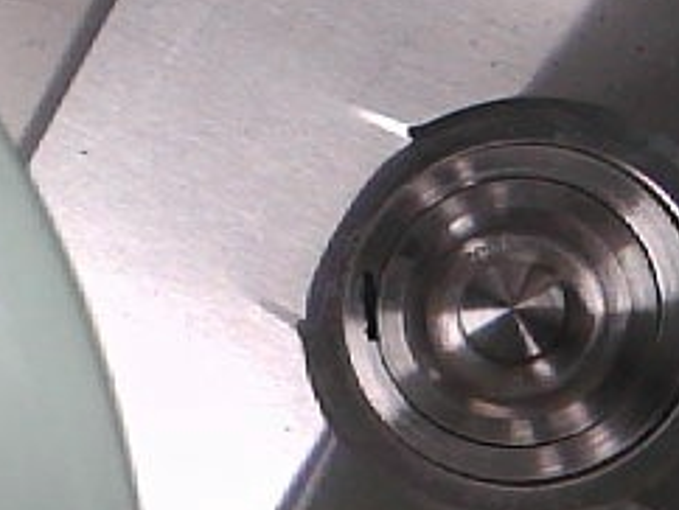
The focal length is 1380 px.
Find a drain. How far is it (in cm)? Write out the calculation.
Position in the image: (526, 287)
Edge pixels: (421, 489), (625, 128)
Apparent size = √((625 − 421)² + (489 − 128)²) = 415 px
True size ≈ 13.4 cm
Distance = focal length × true size ÷ apparent size = 1380 × 13.4 ÷ 415 = 44.6 cm
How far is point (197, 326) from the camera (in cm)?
48.6
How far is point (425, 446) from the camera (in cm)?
45.5
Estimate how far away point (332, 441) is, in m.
0.466
